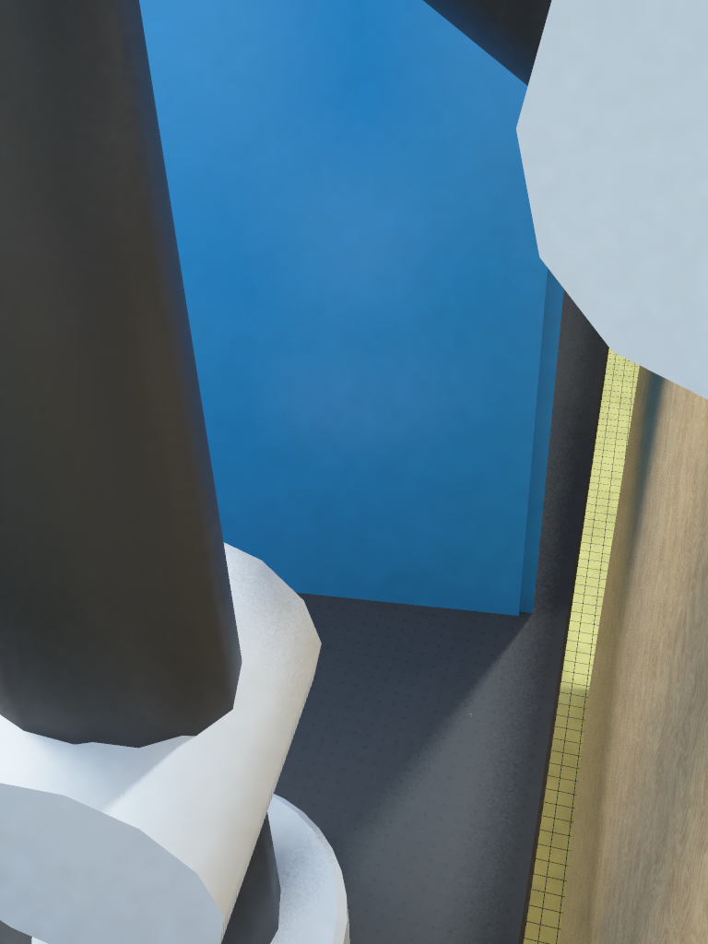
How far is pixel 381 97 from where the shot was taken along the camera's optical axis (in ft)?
1.424

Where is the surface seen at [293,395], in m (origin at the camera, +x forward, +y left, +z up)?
(0.543, 0.033, 0.042)

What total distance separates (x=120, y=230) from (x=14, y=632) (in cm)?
11.9

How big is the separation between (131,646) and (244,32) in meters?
0.281

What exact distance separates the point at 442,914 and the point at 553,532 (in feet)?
0.922

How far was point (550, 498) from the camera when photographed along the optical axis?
0.701m

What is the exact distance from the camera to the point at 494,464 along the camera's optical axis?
546 mm

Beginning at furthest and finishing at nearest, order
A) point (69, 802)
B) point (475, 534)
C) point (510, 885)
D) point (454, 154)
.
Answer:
point (475, 534) > point (510, 885) > point (454, 154) > point (69, 802)

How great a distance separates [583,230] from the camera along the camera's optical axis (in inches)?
6.87

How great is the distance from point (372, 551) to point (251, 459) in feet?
0.310

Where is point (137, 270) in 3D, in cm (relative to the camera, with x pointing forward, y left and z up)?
(22.6, 4.9, 4.6)

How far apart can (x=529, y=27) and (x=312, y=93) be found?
283 mm

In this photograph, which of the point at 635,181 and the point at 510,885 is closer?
the point at 635,181

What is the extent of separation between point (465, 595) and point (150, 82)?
1.437 ft

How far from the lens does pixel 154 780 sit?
0.977 feet

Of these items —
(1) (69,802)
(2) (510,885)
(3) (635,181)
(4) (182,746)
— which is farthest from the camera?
(2) (510,885)

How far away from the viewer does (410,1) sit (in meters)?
0.408

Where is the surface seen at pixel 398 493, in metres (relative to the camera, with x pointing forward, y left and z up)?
(0.572, -0.026, -0.012)

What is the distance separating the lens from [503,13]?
0.572 ft

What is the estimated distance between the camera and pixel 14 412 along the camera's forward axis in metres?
0.225

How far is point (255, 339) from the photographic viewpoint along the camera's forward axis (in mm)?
525

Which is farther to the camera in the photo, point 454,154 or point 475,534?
point 475,534

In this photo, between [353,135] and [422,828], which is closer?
[353,135]
